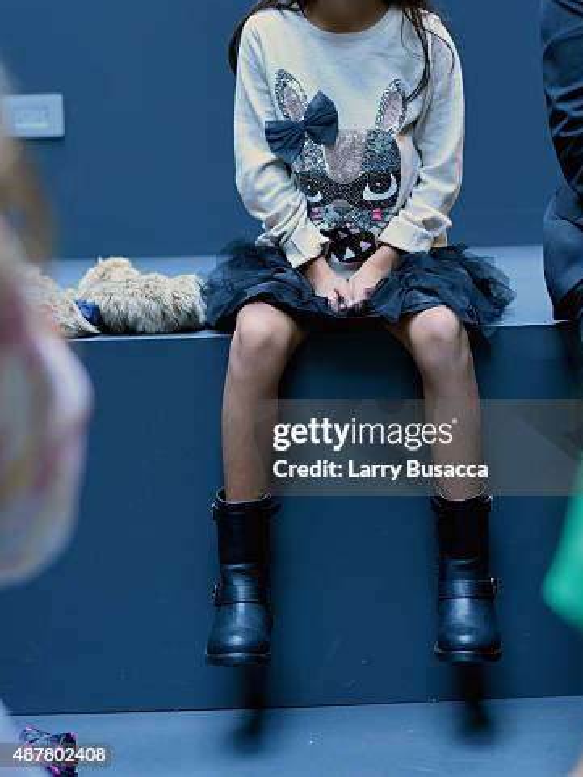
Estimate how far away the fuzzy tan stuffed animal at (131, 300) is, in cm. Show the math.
Endpoints: (75, 294), (203, 298)
Actual size ~ 19.8 cm
Apparent size = sqrt((203 - 75)**2 + (298 - 294)**2) = 128 px
Focal length ~ 3190 px
Distance = focal length * actual size / apparent size = 3190 * 19.8 / 128 = 493.5 cm
